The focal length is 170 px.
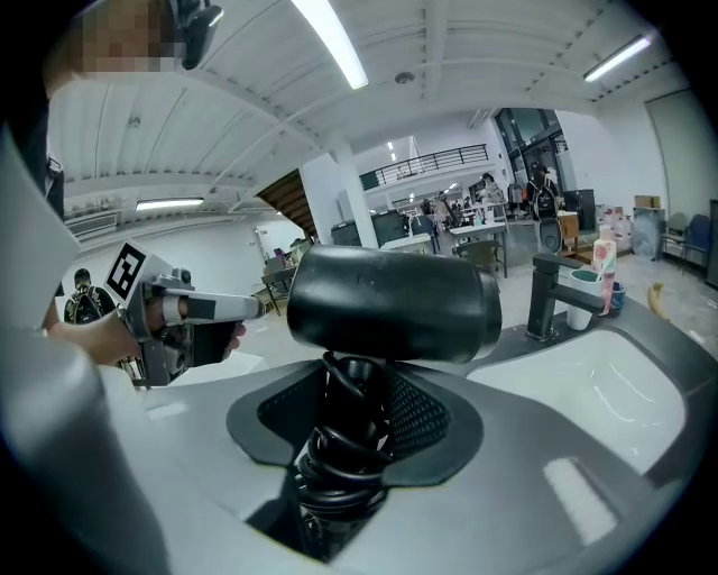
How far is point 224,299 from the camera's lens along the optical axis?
147 millimetres

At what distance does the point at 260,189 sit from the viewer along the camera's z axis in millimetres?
3058

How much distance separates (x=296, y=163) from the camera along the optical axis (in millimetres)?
2603

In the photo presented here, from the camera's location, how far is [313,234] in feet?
16.12

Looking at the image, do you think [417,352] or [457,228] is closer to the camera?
[417,352]

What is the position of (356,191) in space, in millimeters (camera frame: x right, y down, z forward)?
(-31, -1448, 2513)

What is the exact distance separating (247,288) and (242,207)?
226.7cm

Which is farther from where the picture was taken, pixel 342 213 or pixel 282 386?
pixel 342 213

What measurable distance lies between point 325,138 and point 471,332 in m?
3.35

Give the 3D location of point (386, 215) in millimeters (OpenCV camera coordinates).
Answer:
(480, -1139, 2739)

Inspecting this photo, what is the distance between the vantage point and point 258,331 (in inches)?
111.34

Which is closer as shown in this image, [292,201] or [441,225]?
[292,201]

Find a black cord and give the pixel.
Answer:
[338,444]

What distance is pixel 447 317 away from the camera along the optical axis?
8.5 cm

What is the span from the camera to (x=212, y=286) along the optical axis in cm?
345.1

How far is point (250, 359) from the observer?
88.1cm

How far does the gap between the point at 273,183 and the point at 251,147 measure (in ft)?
5.04

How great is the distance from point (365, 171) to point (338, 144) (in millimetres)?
5637
